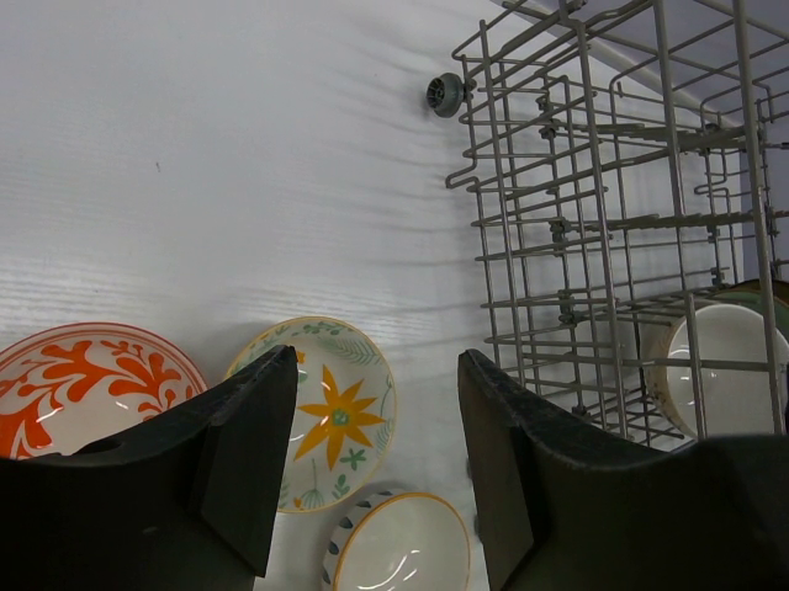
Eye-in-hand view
- grip width for the caster wheel at pixel (448, 89) (cm): 3.5
- the caster wheel at pixel (448, 89) depth value (cm): 39.6
- dist the cream orange-flowered bowl at pixel (78, 382) to the floral bowl at pixel (347, 403) (cm): 16.6
